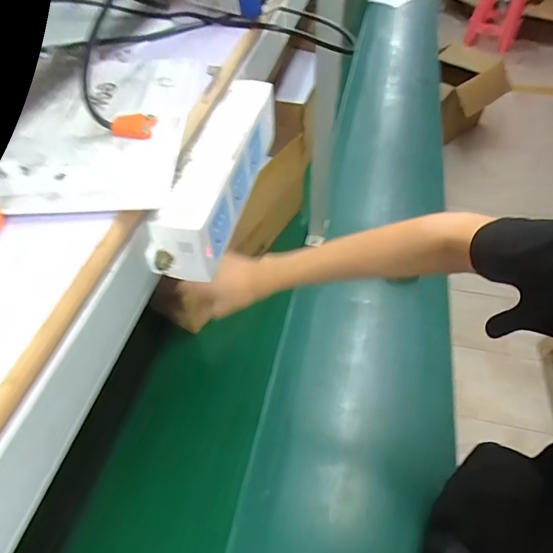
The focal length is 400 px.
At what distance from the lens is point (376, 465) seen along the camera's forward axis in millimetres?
710

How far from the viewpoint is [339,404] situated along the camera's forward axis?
764mm

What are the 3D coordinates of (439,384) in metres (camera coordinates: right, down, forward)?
(0.317, 0.210, 0.773)

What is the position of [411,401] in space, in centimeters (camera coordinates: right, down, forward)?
(26.0, 24.1, 76.5)

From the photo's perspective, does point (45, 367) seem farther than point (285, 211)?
No

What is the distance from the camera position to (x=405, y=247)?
43.8 cm

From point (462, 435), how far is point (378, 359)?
2.586 ft

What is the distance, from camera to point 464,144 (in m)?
2.433

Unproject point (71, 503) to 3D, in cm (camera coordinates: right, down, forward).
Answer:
(-44.2, 49.0, 86.0)

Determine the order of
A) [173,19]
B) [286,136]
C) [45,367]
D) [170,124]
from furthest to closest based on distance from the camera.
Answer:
[286,136] > [173,19] > [170,124] > [45,367]

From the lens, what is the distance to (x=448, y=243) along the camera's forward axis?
0.414 meters

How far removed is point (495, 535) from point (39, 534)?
0.852 m

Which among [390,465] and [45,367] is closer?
[45,367]

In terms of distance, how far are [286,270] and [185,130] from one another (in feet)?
0.895

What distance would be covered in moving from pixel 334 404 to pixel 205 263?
1.963 feet

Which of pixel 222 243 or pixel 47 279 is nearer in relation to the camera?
pixel 47 279

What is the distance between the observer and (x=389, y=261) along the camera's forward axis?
45.5cm

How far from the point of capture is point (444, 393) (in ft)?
2.504

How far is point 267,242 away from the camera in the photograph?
99.7 centimetres

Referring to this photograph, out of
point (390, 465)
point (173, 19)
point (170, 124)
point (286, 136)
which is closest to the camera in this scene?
point (170, 124)

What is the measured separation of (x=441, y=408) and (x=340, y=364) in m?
0.203

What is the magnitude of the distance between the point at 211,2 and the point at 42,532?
98.9cm

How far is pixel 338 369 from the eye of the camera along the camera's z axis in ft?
2.645
